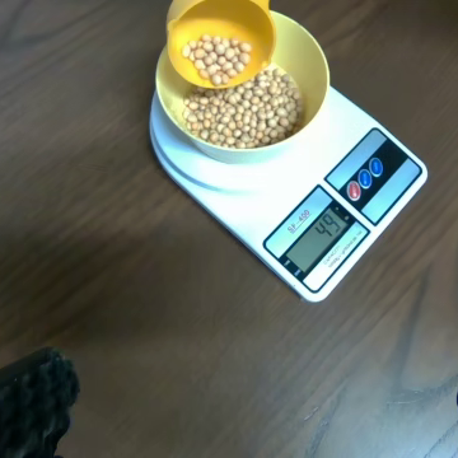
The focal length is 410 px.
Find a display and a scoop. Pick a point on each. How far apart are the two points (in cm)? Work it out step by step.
Display: pixel (317, 239), depth ≈ 31.4 cm
Scoop: pixel (238, 19), depth ≈ 26.8 cm
Gap across the image ≈ 15.5 cm
Depth gap = 31.4 - 26.8 = 4.6 cm
Straight-line distance = √(gap across the image² + depth gap²) = √(15.5² + 4.6²) = 16.2 cm
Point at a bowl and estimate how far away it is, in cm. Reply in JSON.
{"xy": [300, 59], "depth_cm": 31.1}
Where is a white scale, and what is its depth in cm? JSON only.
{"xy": [309, 204], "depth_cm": 32.0}
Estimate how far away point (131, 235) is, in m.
0.328
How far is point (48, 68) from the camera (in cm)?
37.7
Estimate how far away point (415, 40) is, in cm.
40.6
